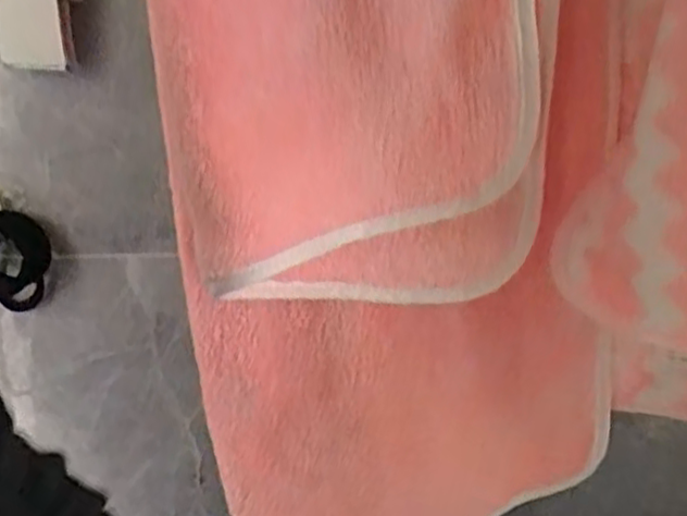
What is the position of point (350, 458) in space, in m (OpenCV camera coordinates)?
(0.003, 0.095, 0.371)

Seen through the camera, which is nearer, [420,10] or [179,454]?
[420,10]

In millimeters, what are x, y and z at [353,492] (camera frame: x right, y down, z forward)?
(5, 112, 374)

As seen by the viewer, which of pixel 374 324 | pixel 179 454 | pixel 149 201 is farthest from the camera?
pixel 179 454

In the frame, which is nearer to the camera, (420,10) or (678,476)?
(420,10)

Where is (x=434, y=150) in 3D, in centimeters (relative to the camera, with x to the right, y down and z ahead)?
(3.6, -4.2, 30.7)

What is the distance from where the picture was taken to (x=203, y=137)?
0.840 ft

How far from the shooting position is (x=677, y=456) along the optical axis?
507 mm

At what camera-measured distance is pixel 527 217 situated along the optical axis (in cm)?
29.9

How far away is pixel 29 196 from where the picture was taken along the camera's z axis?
48.3 centimetres

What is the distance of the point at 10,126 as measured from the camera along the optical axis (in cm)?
46.2

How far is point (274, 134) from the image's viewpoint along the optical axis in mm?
283

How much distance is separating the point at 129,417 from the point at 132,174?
0.569ft

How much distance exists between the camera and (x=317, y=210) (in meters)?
0.28

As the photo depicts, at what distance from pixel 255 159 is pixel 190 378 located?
291 mm

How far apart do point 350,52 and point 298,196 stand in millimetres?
62

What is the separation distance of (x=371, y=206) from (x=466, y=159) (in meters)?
0.04

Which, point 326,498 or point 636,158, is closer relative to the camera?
point 636,158

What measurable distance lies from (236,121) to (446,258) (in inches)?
4.00

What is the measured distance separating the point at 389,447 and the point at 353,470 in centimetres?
2.1

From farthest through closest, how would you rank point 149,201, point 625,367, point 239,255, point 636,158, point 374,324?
point 149,201 > point 625,367 > point 374,324 > point 636,158 > point 239,255

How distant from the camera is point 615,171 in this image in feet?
1.03

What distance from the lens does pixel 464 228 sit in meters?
0.31
